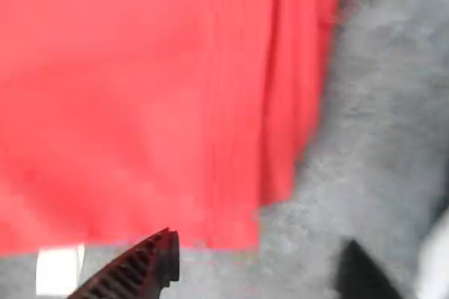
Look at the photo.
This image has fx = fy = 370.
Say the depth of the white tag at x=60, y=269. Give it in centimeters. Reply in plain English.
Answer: From where the picture was taken, the white tag at x=60, y=269 is about 18.2cm away.
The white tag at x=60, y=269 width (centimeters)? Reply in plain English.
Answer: From the image, the width of the white tag at x=60, y=269 is estimated at 2.2cm.
